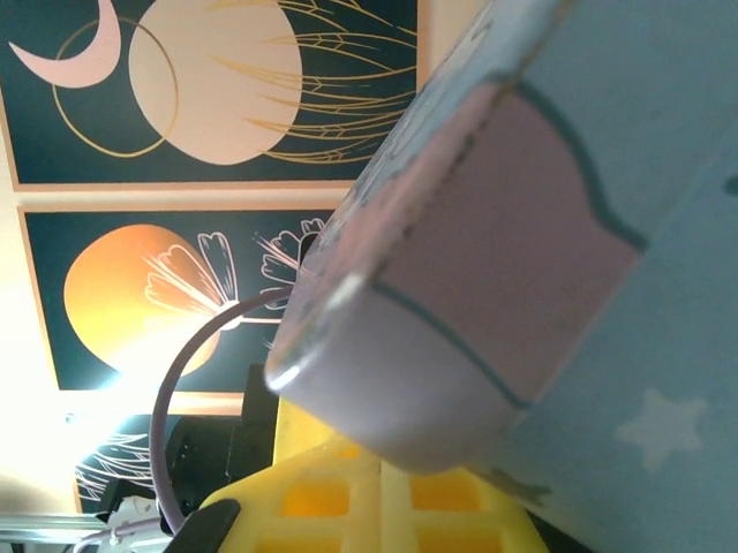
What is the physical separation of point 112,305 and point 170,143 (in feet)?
0.93

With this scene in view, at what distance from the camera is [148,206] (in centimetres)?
69.9

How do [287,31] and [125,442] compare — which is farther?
[125,442]

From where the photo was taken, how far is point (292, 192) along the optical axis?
683 mm

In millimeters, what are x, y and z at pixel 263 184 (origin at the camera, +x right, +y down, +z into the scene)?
(-158, -145, 683)

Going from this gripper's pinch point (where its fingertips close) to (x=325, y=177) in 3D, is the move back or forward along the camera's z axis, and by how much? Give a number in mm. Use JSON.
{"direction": "forward", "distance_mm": 582}

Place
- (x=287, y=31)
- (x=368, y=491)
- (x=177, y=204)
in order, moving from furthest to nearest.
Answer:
(x=177, y=204)
(x=287, y=31)
(x=368, y=491)

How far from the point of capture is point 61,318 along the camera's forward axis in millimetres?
751

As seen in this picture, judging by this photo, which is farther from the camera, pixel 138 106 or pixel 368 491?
pixel 138 106

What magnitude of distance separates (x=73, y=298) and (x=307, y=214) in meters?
0.42

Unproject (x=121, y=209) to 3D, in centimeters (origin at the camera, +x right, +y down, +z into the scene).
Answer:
(-38.3, -11.2, 70.1)

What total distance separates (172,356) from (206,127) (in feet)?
1.24

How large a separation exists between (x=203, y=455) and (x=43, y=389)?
2.438ft

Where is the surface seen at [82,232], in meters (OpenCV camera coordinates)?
(-0.452, -0.078, 0.712)

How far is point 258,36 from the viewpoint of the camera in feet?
2.08

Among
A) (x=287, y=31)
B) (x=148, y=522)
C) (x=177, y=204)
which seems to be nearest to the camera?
(x=148, y=522)

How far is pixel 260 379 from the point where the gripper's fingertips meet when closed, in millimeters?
103

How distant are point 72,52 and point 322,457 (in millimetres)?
795

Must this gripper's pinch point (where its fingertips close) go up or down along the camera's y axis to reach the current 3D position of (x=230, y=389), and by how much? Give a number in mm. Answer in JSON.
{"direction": "down", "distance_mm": 150}

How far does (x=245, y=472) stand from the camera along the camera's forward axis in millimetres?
175

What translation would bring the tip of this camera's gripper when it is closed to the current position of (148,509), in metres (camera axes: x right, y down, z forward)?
(-0.189, 0.159, 0.289)

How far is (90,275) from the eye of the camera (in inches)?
28.74

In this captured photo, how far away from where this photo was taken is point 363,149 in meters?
0.66

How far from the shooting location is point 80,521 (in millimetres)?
859

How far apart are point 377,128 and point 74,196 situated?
47.9 centimetres

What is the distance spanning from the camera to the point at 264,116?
2.162 ft

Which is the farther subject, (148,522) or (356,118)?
(356,118)
